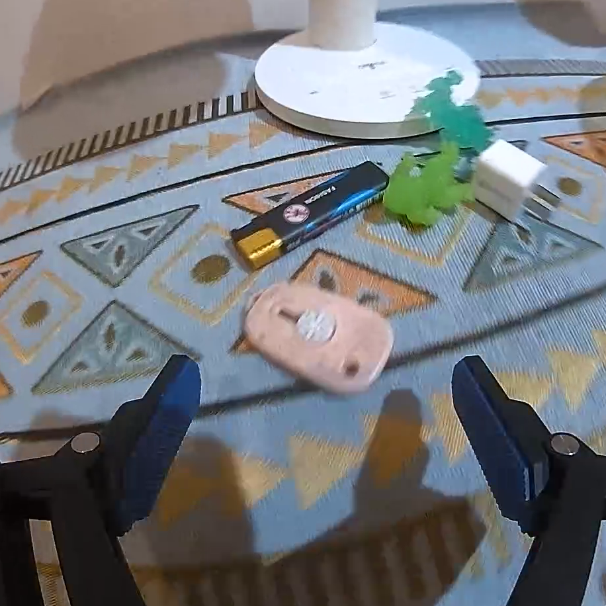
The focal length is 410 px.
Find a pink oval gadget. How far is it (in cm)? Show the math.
Pixel: (313, 332)
Edge pixels: (253, 302), (382, 367)
Span in the image = √((382 - 253)² + (367 - 302)²) = 144 px
Real span ≈ 5.9 cm
Depth = focal length · real span / span in the image = 410 · 5.9 / 144 = 16.8 cm
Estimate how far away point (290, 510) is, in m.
0.117
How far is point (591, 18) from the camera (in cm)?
33.6
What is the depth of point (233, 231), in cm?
18.0
